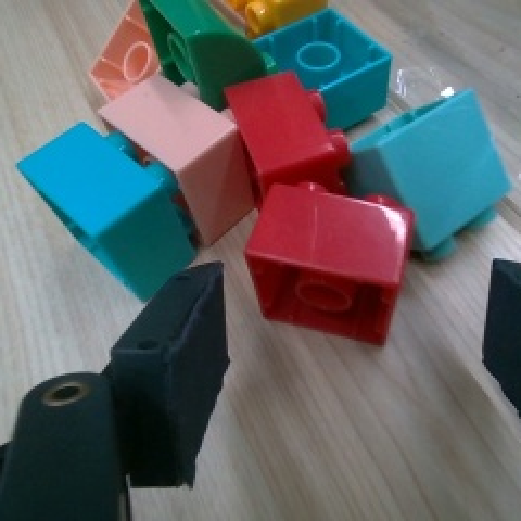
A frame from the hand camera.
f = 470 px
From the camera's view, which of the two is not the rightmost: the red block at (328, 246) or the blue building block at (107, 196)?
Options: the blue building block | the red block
the blue building block
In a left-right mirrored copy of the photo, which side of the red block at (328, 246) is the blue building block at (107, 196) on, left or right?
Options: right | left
right
